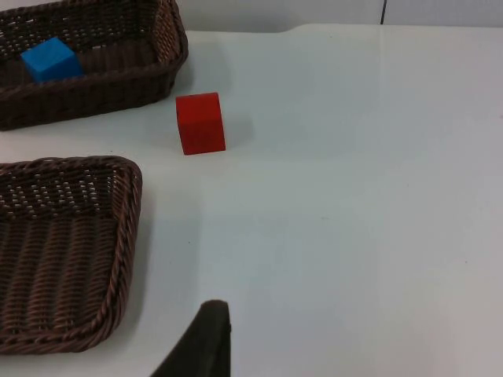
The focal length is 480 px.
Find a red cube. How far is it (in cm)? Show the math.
Location: (198, 111)
Edges: (196, 95), (204, 153)
Size in the image = √((204 - 196)² + (153 - 95)²) = 59 px
True size ≈ 6.6 cm
Depth = focal length · true size / size in the image = 480 · 6.6 / 59 = 53.7 cm
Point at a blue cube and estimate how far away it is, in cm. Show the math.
Location: (49, 62)
Edges: (30, 75), (74, 53)
Size in the image = √((74 - 30)² + (75 - 53)²) = 49 px
True size ≈ 5.8 cm
Depth = focal length · true size / size in the image = 480 · 5.8 / 49 = 56.8 cm
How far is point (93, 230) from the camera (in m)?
0.48
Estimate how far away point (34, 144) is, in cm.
58.1
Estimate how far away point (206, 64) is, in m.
0.68
